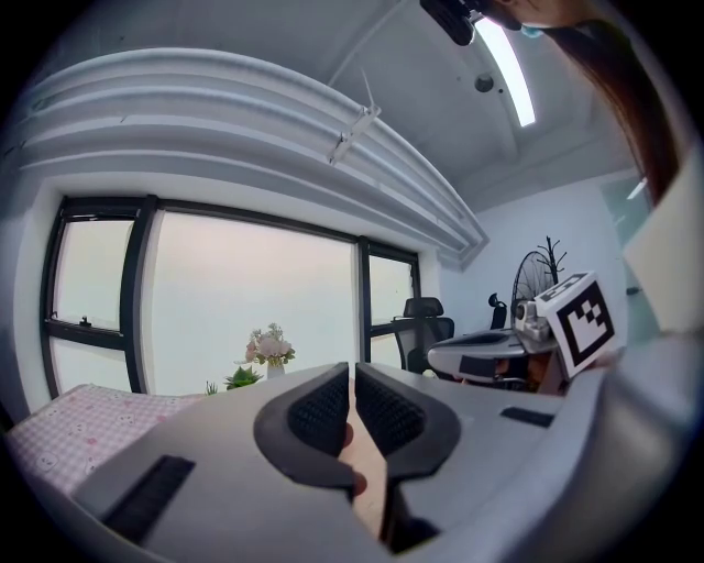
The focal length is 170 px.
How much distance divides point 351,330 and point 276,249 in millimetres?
935

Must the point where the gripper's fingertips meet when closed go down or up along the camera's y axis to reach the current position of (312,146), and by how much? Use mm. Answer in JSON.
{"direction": "up", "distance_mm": 812}

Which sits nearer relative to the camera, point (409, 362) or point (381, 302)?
point (409, 362)

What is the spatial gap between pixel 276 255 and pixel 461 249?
2814 mm

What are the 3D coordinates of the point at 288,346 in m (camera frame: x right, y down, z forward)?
(-0.235, 0.248, 0.574)

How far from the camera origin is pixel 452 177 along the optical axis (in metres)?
2.490

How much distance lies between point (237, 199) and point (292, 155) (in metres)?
0.449

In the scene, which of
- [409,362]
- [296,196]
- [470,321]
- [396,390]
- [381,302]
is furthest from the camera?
[470,321]

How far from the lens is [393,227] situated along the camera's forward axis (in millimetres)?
1479

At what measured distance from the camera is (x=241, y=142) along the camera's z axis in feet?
2.264

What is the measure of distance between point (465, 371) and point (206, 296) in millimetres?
1265

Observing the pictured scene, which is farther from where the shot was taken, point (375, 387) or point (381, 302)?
point (381, 302)

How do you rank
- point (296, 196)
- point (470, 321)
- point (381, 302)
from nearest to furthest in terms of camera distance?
point (296, 196) → point (381, 302) → point (470, 321)

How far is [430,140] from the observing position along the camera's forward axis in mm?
1796

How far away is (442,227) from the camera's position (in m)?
1.867

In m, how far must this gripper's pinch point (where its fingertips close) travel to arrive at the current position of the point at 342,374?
0.021

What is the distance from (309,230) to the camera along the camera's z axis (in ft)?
4.255

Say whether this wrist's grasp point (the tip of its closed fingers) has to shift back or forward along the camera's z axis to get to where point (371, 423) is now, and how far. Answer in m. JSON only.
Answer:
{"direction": "back", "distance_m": 0.028}

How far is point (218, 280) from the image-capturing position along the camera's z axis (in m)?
0.910

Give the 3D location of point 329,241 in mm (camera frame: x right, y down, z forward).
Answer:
(-201, -356, 1465)

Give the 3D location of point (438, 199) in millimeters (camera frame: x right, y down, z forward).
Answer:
(834, -783, 1397)

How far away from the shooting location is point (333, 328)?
136.3 centimetres

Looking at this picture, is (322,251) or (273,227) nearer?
(273,227)

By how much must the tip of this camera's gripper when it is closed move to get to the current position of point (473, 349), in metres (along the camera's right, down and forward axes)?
(0.119, 0.018, 0.033)

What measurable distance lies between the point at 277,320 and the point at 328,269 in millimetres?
588

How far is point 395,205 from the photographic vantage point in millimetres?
1469

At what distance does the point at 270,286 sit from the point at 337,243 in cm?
71.6
